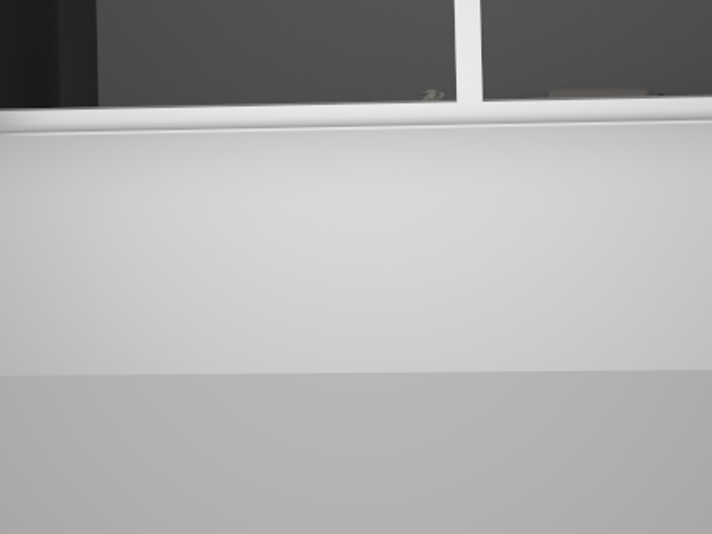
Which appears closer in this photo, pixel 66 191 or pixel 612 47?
pixel 66 191

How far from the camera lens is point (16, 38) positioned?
1265cm

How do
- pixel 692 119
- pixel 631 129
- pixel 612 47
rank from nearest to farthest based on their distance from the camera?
pixel 692 119 → pixel 631 129 → pixel 612 47

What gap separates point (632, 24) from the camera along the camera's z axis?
9786 mm

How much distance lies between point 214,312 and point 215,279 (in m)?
0.11

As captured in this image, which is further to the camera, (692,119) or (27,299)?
(27,299)

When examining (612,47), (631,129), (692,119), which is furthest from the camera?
(612,47)

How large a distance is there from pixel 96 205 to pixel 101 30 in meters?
5.55

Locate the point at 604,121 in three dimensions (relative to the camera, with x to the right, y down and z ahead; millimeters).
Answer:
(758, -437, 4207)

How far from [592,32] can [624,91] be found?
152 centimetres

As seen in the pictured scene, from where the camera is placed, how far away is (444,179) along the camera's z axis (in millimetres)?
4688

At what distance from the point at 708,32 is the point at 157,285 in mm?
6146

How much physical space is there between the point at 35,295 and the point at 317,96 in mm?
5403

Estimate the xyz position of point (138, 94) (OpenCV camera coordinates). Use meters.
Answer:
(-1.60, -1.25, 10.10)

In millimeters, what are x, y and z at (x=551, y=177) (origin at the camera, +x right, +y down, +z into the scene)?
(656, -295, 4668)

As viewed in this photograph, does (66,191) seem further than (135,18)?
No

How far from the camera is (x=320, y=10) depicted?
32.5 ft

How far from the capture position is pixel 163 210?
15.6ft

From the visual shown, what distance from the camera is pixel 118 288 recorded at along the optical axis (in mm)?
4827

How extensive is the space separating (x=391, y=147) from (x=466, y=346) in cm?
71

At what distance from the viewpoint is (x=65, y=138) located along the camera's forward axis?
15.6 feet

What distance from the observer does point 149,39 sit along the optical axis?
10020 mm

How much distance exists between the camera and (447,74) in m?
9.94
